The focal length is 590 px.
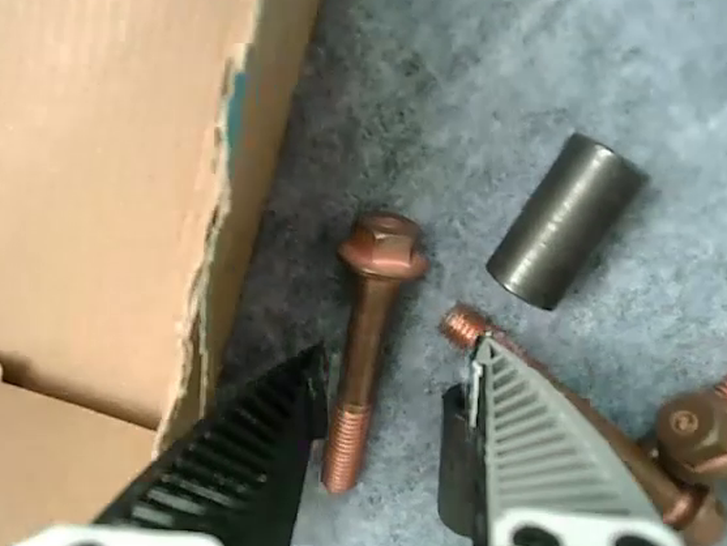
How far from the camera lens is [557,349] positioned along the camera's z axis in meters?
0.144

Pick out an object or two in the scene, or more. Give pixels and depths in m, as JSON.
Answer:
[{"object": "bolt", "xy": [372, 314], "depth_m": 0.135}, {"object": "box wall", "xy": [88, 156], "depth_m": 0.136}]

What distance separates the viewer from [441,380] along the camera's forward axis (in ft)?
0.490

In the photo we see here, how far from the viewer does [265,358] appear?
0.151m

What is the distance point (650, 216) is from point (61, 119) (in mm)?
134

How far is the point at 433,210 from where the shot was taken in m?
0.135

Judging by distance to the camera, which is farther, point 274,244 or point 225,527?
point 274,244

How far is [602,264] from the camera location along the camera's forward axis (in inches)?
5.36

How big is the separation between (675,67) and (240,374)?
0.401 ft

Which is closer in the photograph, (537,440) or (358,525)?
(537,440)

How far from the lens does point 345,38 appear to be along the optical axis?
12.5cm

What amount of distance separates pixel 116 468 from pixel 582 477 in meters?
0.105

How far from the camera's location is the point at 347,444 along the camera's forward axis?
0.490 feet

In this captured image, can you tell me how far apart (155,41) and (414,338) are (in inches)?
3.53

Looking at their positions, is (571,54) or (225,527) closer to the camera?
(225,527)

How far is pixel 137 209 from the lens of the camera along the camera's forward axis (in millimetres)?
139

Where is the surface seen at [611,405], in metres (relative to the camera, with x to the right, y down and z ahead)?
(0.062, 0.033, 0.148)

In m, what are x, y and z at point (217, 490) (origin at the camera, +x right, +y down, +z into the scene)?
(-0.022, 0.033, 0.089)
